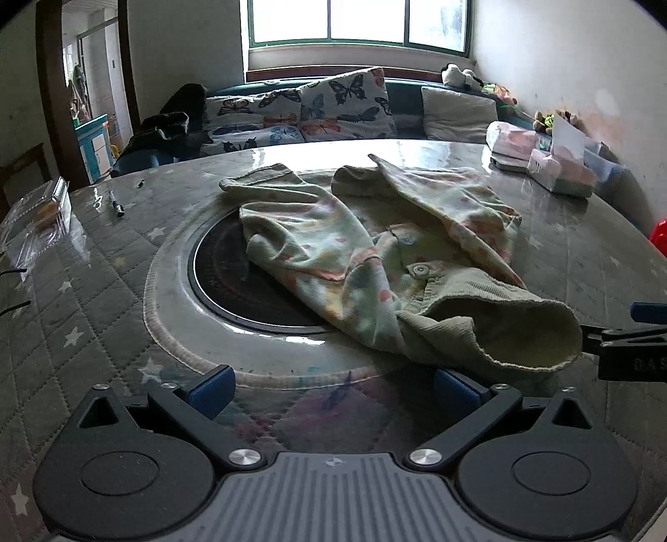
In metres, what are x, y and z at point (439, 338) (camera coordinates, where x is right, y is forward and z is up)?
(0.051, 0.147, -0.022)

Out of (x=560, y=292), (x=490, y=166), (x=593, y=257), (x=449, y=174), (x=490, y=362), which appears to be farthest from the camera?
(x=490, y=166)

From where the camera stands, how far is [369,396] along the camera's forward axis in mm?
177

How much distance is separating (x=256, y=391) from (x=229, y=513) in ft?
0.470

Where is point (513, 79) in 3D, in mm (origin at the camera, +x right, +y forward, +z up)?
(1498, 1813, 1808)

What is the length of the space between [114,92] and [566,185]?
4615mm

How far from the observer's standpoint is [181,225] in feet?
1.120

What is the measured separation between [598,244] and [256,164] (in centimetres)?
54.7

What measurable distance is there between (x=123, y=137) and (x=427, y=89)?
3519 mm

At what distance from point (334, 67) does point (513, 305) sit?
2.364 m

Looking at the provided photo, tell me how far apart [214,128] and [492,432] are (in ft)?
6.505

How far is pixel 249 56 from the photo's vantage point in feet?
6.303

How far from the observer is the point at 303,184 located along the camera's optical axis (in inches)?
15.41

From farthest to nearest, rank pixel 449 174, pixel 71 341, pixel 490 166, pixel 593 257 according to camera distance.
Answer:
pixel 490 166 → pixel 449 174 → pixel 593 257 → pixel 71 341

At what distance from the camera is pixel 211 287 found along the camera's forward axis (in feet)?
0.856

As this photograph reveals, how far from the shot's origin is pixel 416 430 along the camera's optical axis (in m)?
0.161

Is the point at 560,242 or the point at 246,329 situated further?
the point at 560,242

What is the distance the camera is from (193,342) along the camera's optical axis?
215 mm

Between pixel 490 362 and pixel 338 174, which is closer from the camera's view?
pixel 490 362

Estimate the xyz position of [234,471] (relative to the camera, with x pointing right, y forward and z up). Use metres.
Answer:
(-0.022, 0.057, -0.039)

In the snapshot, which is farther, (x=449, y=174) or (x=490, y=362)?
(x=449, y=174)

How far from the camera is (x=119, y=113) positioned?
9.082ft

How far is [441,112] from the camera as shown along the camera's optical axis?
174.4 centimetres
